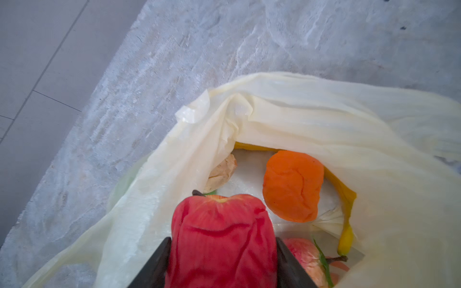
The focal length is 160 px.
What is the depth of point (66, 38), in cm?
31.0
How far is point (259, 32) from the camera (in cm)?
25.5
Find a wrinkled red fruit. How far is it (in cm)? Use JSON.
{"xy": [223, 253], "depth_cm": 6.9}
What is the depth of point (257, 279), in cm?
6.7
